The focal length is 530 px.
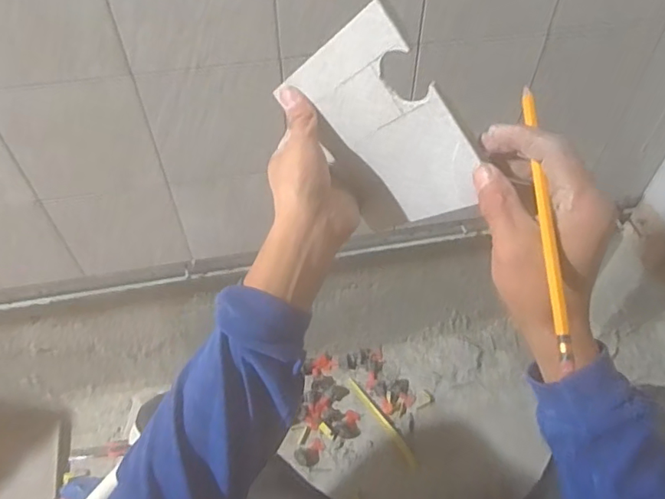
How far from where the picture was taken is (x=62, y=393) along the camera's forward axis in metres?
1.011

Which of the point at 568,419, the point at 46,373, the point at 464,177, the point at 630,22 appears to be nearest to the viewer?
the point at 568,419

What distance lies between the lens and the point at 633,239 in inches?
36.08

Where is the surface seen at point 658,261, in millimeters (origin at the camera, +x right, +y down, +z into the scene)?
(542, 20, 875)

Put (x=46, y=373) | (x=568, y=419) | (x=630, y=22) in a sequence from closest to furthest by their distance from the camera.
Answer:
(x=568, y=419) → (x=630, y=22) → (x=46, y=373)

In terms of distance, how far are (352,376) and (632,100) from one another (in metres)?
0.696

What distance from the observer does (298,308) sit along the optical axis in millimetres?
380

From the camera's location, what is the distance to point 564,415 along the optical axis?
0.326 m

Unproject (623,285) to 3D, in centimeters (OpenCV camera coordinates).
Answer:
(54.3, 6.8, 98.3)

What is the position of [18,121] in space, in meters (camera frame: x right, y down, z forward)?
(-0.333, -0.136, 0.557)

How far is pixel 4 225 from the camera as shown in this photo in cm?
66.2

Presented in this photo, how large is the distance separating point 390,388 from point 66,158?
725 mm

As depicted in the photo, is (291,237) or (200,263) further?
(200,263)

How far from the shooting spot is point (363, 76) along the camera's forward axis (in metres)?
0.361

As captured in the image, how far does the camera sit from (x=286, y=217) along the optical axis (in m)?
0.378

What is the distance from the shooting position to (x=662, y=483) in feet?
1.020

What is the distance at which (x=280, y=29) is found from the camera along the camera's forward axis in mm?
527

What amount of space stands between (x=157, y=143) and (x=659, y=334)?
42.94 inches

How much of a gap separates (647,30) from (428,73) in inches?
10.42

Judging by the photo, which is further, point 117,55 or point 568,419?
point 117,55

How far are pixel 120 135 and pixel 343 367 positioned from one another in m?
0.684

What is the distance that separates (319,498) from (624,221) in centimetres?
68.8

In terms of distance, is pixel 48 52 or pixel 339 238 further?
pixel 48 52
